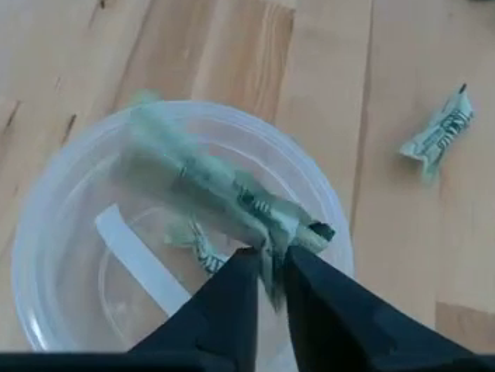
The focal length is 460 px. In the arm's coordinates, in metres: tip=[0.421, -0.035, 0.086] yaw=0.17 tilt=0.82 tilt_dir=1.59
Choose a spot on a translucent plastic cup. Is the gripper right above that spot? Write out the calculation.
Translucent plastic cup: pixel (157, 233)
Spot straight below the gripper: (225, 328)
Offset right in the picture ≈ -0.030 m
Offset up in the picture ≈ 0.038 m
Picture right, in the arm's axes = (cos(yaw), sin(yaw)) = (cos(0.17), sin(0.17)) = (0.986, 0.169)
Picture up, in the arm's axes = (-sin(yaw), cos(yaw)) = (-0.169, 0.986)
Move = offset right × picture right + offset up × picture up = -0.030 × (0.986, 0.169) + 0.038 × (-0.169, 0.986) = (-0.036, 0.032) m
Goal = tip + move = (0.421, -0.035) + (-0.036, 0.032) = (0.385, -0.003) m
Length of the move = √((-0.036)² + 0.032²) = 0.048 m
Lined up (within 0.02 m)? 0.048 ≥ 0.02, so no
